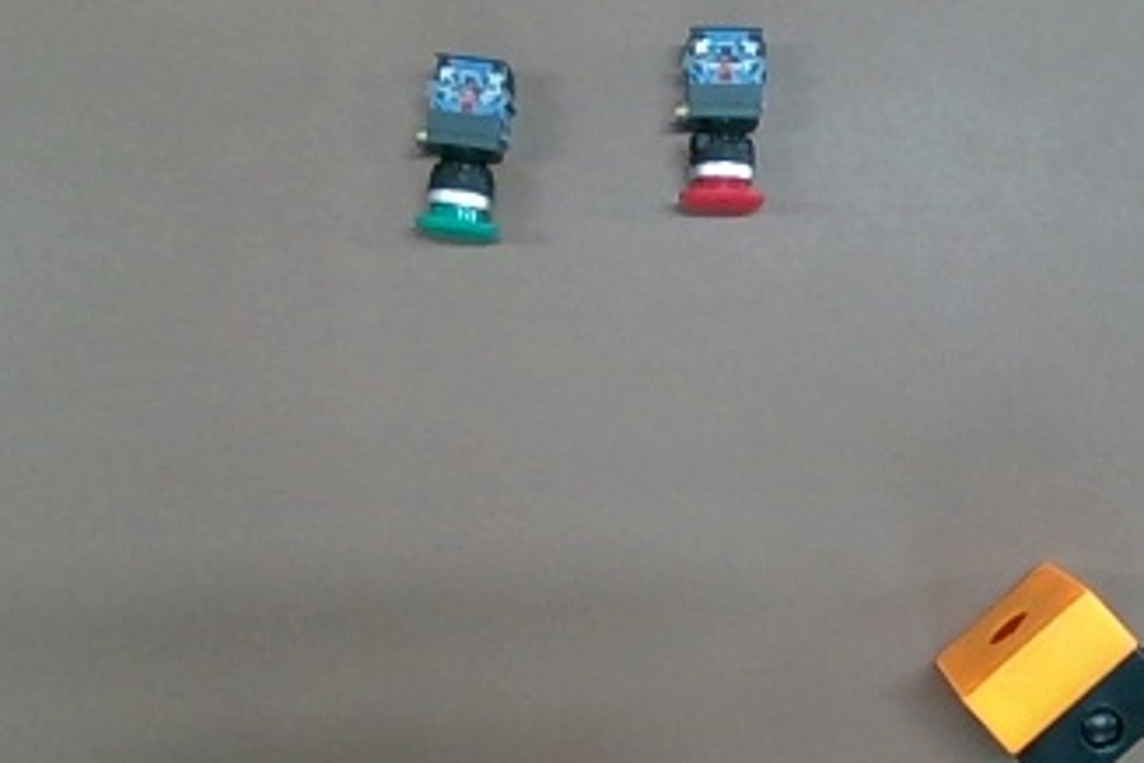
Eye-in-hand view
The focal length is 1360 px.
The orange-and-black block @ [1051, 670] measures 8.9 cm across.
